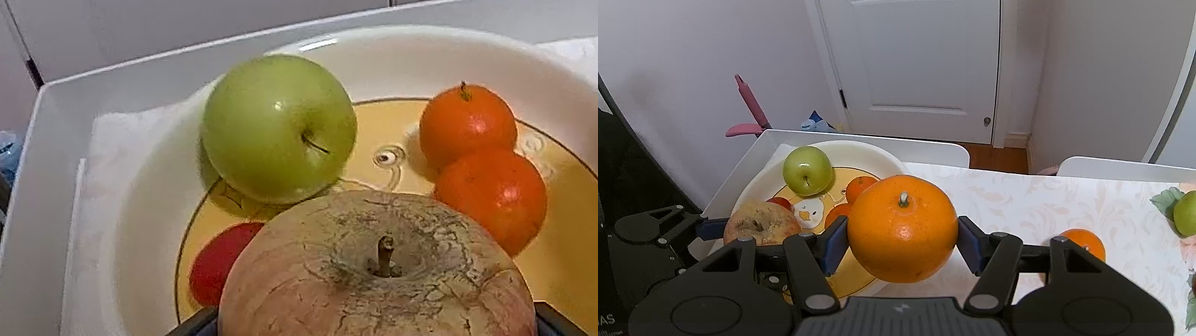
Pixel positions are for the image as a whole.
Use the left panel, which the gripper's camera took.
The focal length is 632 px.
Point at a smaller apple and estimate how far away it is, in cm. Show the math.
Pixel: (278, 128)
Edges: (208, 96), (347, 162)
Size in the image = √((347 - 208)² + (162 - 96)²) = 154 px
Physical size ≈ 5.4 cm
Depth = focal length · physical size / size in the image = 632 · 5.4 / 154 = 22.2 cm
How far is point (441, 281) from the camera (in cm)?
11.9
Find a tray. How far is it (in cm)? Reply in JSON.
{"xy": [48, 128], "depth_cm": 23.9}
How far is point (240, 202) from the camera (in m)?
0.233
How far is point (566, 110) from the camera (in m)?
0.244
